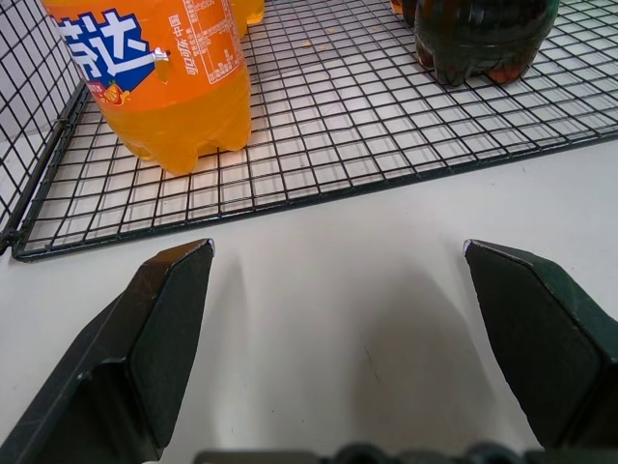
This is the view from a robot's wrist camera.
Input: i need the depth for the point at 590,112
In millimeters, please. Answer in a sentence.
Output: The point at 590,112 sits 162 mm from the camera.
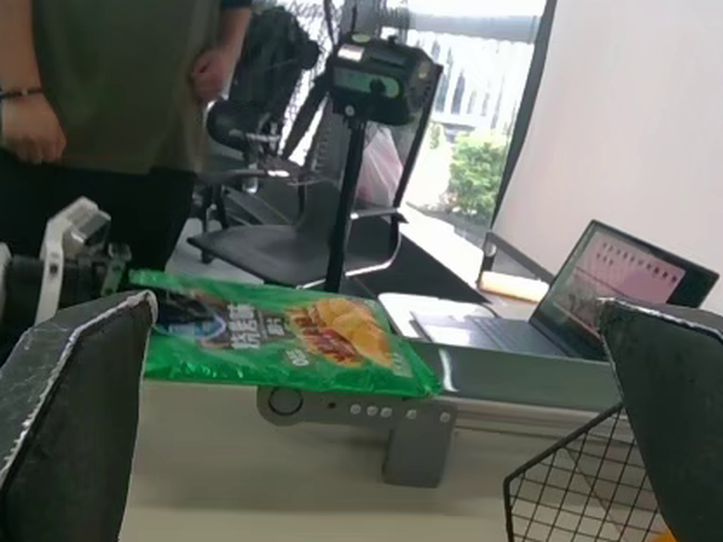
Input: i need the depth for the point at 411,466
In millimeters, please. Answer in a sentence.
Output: The point at 411,466 sits 479 mm from the camera.
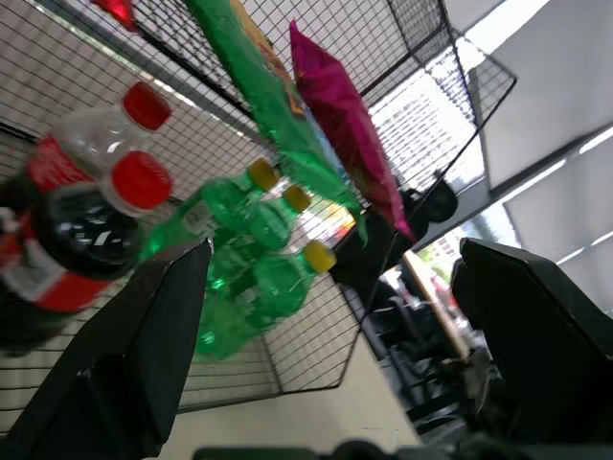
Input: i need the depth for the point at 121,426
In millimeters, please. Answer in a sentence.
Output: The point at 121,426 sits 62 mm from the camera.
